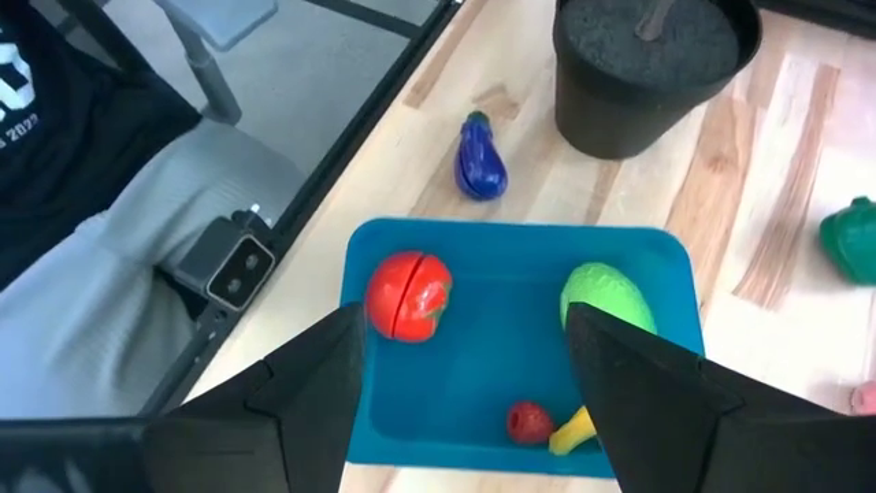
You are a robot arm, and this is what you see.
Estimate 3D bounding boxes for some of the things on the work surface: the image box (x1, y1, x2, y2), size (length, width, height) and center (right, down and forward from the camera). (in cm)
purple toy eggplant: [454, 111, 508, 200]; [6.3, 3.4, 2.9]; [3.0, -6.3, 32.7] cm

